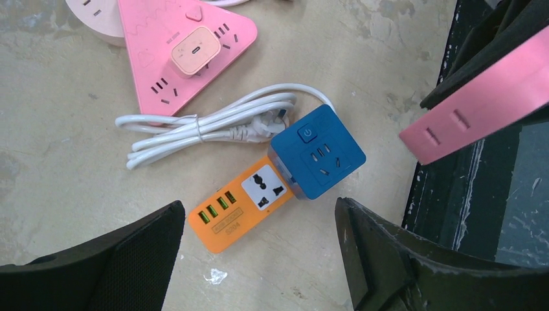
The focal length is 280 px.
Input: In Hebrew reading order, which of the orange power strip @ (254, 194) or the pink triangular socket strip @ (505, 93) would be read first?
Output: the pink triangular socket strip
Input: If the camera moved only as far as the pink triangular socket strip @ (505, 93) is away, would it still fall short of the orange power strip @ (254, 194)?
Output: yes
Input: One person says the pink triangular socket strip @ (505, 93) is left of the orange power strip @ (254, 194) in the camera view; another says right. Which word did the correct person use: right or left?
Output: right
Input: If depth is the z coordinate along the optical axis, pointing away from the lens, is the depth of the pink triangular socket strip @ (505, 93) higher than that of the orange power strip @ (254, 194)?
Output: no
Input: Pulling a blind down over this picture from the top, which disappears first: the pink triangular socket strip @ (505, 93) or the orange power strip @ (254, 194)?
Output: the pink triangular socket strip
